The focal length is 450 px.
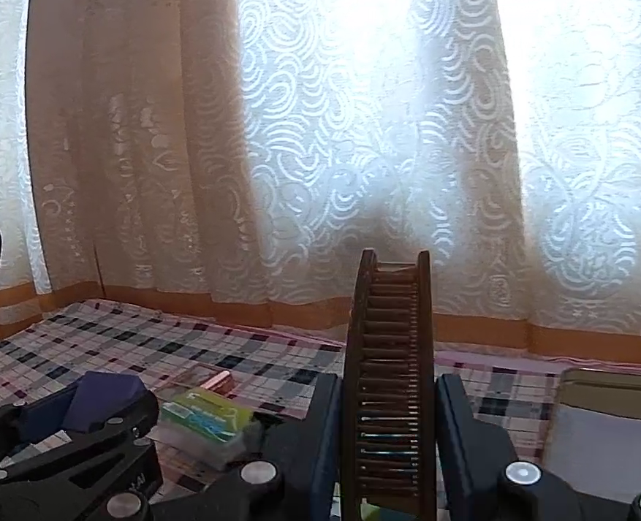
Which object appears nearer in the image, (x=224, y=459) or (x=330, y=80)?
(x=224, y=459)

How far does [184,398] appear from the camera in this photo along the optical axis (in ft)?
1.056

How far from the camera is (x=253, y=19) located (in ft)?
1.306

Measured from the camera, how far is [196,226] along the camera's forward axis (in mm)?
514

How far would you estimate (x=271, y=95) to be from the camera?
1.365ft

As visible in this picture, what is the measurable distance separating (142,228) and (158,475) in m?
0.471

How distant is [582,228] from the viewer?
33.2cm

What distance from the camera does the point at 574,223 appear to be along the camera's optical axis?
335mm

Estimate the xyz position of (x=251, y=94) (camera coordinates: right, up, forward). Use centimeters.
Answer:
(-7.2, 16.2, 42.0)

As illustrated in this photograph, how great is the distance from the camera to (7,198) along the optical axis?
2.187 feet

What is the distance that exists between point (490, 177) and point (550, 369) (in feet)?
0.595

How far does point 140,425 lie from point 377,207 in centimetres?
32.9

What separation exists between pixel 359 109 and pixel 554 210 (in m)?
0.214

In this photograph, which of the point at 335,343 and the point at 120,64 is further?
the point at 120,64

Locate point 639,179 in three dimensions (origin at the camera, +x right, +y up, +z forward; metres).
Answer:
(0.255, 0.069, 0.292)

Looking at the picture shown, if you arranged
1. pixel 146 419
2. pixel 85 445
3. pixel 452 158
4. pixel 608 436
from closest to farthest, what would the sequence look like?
pixel 85 445 < pixel 146 419 < pixel 608 436 < pixel 452 158

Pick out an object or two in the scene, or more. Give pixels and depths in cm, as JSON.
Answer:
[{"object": "purple box", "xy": [110, 397], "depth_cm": 20.2}, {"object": "brown wooden comb", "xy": [389, 389], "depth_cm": 11.5}]

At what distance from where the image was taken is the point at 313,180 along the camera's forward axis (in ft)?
1.470
